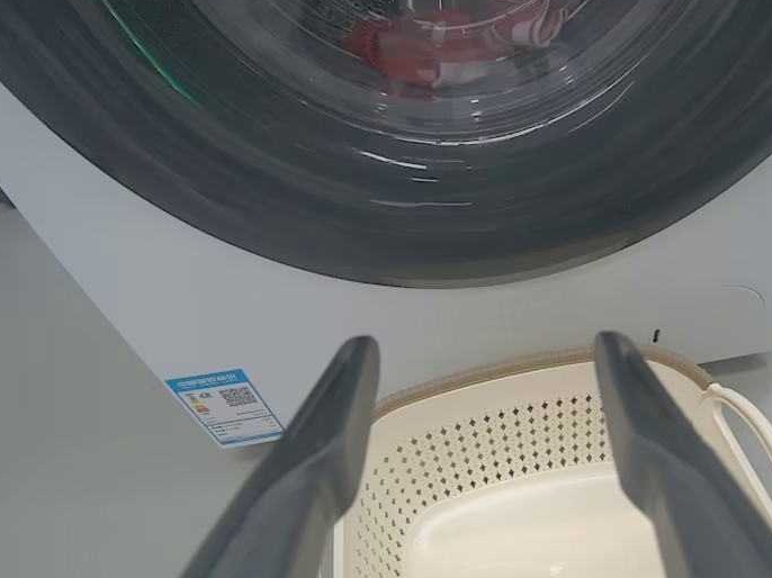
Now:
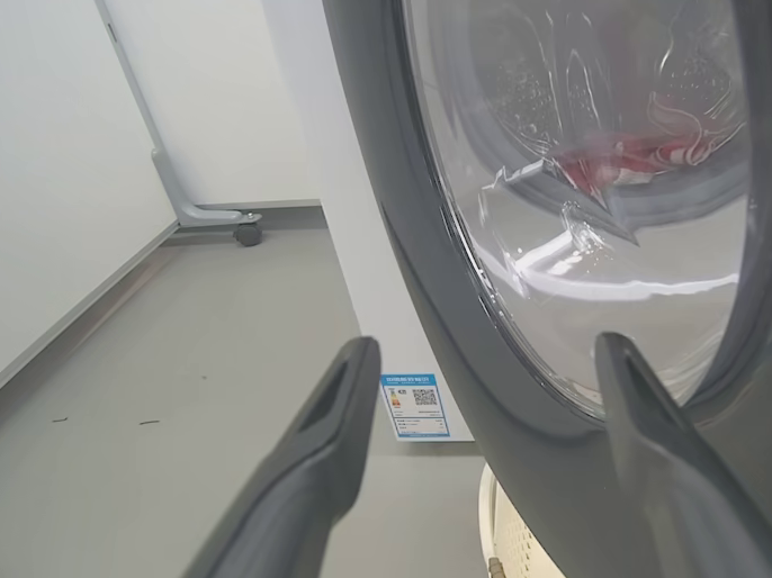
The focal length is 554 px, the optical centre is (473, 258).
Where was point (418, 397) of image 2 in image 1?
[229, 398]
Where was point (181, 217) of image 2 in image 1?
out of view
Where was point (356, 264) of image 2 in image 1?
[73, 250]
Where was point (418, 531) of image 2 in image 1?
hidden
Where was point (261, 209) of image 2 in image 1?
hidden
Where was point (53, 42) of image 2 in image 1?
out of view
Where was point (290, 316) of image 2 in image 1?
[80, 294]
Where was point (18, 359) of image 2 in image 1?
out of view
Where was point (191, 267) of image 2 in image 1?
out of view
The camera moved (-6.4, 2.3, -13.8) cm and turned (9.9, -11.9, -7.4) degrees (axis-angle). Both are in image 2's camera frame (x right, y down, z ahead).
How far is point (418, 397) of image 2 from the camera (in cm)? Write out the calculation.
Match in image 1: (229, 398)
Lens distortion: small
Without the rotation = (229, 398) rotated by (-9.9, 11.9, 7.4) degrees = (326, 466)
Parallax in x = 326 - 418 = -92 px
Pixels from centre = 326 - 473 = -147 px
Depth = (focal length · move right - pixels from centre · move ahead) / parallax = (554 · (-6.4) - (-147) · (-13.8)) / (-92) = (-3545.6 - 2028.6) / (-92) = -5574.2 / (-92) = 60.6 cm
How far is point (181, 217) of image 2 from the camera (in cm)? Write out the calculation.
Match in image 1: out of view, so can't triangulate
Estimated depth ≈ 116.3 cm
